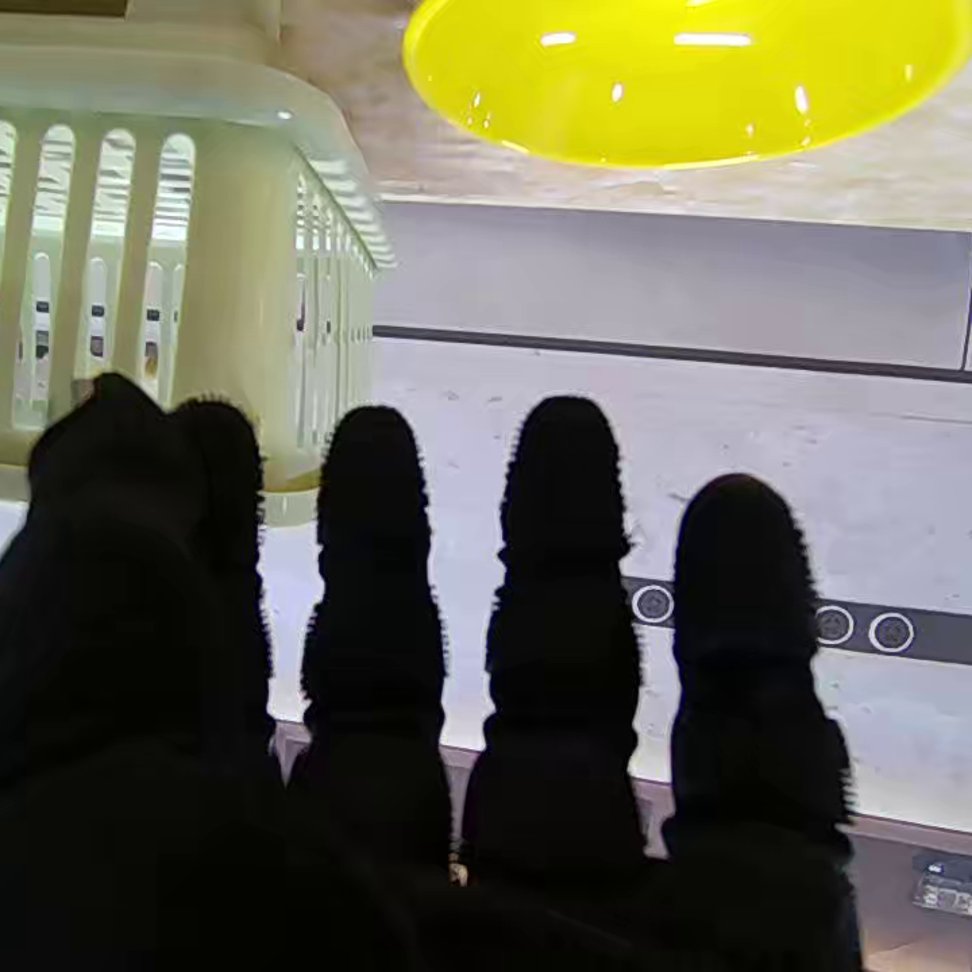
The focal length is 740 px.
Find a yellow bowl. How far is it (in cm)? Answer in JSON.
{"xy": [689, 73], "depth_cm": 23.4}
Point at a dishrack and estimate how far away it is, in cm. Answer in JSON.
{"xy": [3, 272], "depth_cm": 24.2}
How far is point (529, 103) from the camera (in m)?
0.24
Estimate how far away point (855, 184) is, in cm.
38.2
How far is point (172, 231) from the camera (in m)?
0.24
